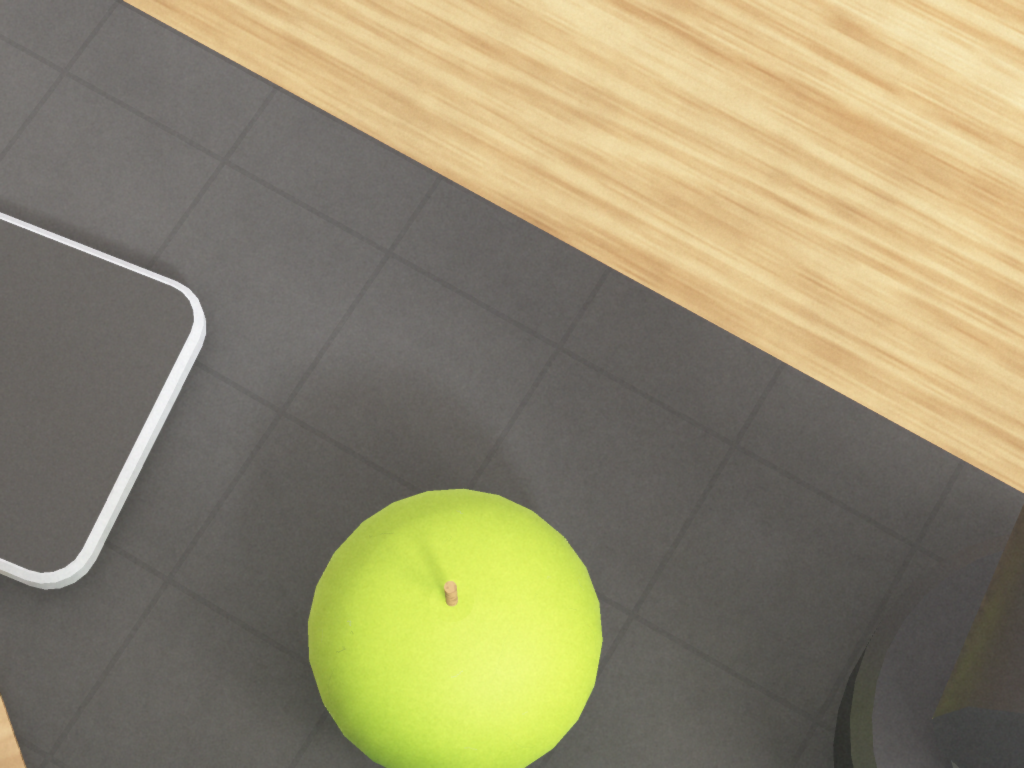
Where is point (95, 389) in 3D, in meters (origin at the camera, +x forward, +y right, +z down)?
(0.528, -0.095, 0.001)

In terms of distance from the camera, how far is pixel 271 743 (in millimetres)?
510

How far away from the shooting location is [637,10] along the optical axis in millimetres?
1337

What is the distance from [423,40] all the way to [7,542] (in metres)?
0.85

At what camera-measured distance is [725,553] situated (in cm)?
52.5

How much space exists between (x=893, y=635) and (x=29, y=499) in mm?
193

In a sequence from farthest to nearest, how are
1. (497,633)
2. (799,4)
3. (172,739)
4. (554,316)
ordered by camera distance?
(799,4) → (554,316) → (172,739) → (497,633)

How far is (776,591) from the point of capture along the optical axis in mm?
522

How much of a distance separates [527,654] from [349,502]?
82 millimetres

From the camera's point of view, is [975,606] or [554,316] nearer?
[975,606]

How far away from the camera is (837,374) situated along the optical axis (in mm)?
1259

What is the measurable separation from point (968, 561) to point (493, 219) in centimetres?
14.3

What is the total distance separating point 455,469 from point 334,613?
0.07m

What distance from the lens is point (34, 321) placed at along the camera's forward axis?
53.4 cm

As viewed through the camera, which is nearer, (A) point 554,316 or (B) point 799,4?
(A) point 554,316

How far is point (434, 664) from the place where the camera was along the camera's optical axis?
18.11 inches

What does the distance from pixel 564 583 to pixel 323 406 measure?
0.09 metres

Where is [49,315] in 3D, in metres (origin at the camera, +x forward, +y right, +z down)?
(0.535, -0.107, -0.016)

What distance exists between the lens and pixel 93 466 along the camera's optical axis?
522mm

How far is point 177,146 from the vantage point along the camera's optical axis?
0.56 meters

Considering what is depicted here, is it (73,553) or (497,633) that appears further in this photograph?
(73,553)

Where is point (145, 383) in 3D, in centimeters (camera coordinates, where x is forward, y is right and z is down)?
(52.9, -8.4, 0.0)

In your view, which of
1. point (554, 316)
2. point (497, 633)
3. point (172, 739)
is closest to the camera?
point (497, 633)
